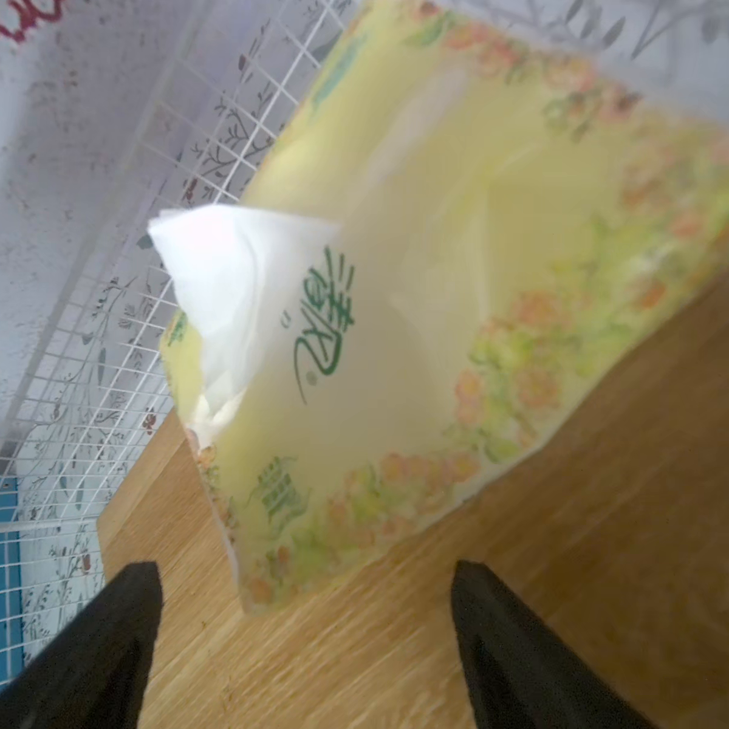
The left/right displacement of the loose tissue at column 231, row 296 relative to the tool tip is two centimetres left.
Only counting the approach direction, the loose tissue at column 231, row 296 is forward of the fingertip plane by five centimetres.
